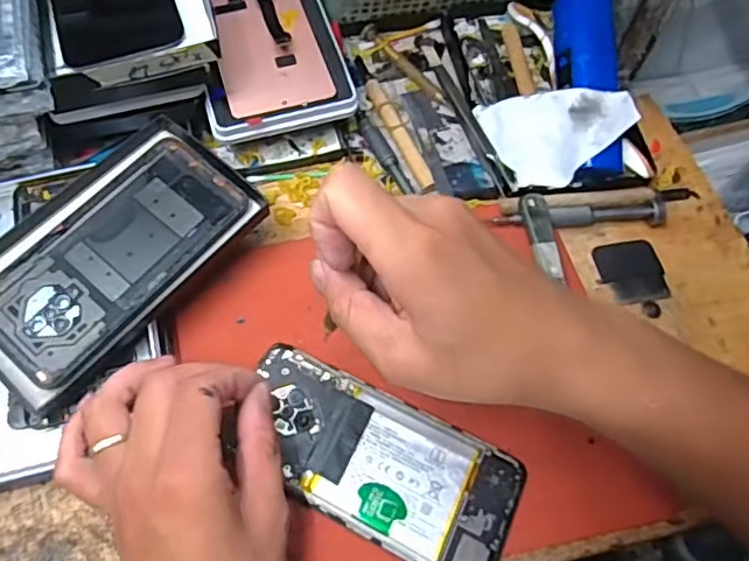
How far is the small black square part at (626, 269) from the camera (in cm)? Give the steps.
Edges: (599, 281), (662, 265)
Real size ≈ 4.2 cm
Size in the image = √((662 − 599)² + (281 − 265)²) = 65 px
Focal length ≈ 660 px
Distance = focal length × real size / size in the image = 660 × 4.2 / 65 = 42.6 cm
